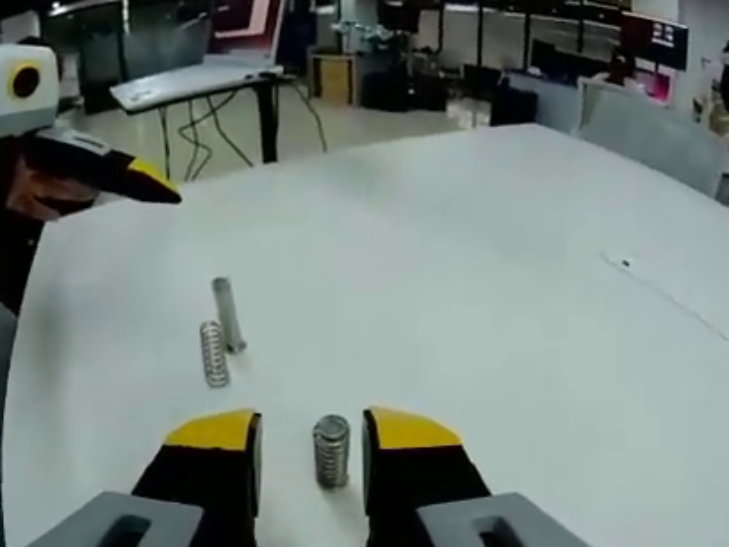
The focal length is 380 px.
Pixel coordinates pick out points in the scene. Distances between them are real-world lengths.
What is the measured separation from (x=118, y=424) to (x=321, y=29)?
19.913 feet

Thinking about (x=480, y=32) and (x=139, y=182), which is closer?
(x=139, y=182)

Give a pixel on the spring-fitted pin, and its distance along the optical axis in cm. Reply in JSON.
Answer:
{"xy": [330, 451], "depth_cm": 15.4}

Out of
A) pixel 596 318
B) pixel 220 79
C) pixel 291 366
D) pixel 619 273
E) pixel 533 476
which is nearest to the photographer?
pixel 533 476

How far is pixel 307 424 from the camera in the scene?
0.21 m

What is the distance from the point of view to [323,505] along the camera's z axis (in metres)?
0.17

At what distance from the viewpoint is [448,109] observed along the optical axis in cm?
532.4

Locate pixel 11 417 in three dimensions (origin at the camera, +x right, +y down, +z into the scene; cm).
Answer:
(-23.7, 11.0, 16.2)

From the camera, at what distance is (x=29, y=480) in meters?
0.13

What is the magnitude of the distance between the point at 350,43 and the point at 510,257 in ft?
18.15

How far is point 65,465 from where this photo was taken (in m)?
0.15

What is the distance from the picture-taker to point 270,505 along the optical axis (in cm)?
16.1

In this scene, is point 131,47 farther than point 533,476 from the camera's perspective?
Yes

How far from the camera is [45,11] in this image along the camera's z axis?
302.8cm

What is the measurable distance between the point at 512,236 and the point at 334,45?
5777 mm

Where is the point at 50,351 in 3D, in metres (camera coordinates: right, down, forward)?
(-0.244, 0.069, 0.219)

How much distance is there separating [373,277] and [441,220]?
0.484 feet

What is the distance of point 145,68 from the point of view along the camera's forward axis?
4.21 m
